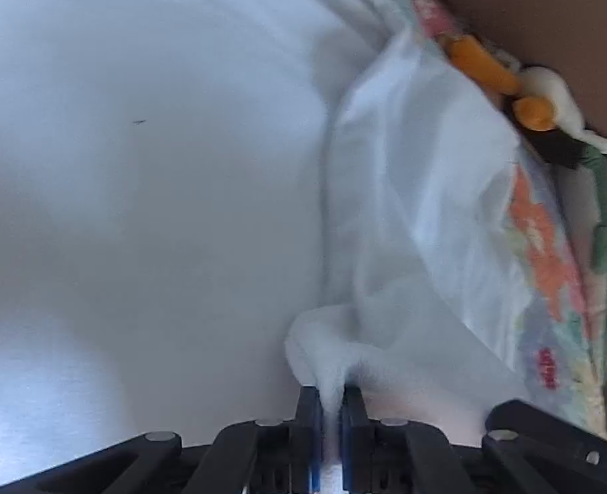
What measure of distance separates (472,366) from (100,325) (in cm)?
13.2

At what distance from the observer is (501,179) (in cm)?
45.0

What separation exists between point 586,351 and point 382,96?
1.719ft

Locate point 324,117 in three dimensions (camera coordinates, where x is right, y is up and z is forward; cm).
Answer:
(1.2, 7.4, 27.8)

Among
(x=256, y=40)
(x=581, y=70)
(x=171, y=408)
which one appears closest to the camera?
(x=171, y=408)

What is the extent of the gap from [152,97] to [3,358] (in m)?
0.123

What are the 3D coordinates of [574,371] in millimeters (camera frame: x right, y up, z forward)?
(339, -152, 547)

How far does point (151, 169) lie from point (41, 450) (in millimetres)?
111

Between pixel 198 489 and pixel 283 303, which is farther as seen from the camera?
pixel 283 303

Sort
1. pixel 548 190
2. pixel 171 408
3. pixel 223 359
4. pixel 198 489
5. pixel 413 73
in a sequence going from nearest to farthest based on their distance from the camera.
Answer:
pixel 198 489 < pixel 171 408 < pixel 223 359 < pixel 413 73 < pixel 548 190

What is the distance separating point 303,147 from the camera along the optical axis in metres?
0.256

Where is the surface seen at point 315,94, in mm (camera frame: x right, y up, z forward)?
(6, 88, 278)

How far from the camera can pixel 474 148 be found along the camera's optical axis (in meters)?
0.377

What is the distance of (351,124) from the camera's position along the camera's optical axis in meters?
0.286

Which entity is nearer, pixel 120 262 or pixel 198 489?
pixel 198 489

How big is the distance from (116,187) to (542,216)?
57.7 cm

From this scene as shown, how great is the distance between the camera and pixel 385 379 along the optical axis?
0.533ft

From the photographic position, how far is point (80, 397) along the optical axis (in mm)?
135

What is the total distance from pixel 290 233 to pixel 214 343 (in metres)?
0.070

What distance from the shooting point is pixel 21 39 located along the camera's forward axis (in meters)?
0.159

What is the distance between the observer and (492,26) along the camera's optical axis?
55.1 centimetres

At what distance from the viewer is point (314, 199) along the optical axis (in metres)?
0.249

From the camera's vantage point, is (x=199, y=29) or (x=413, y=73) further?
(x=413, y=73)
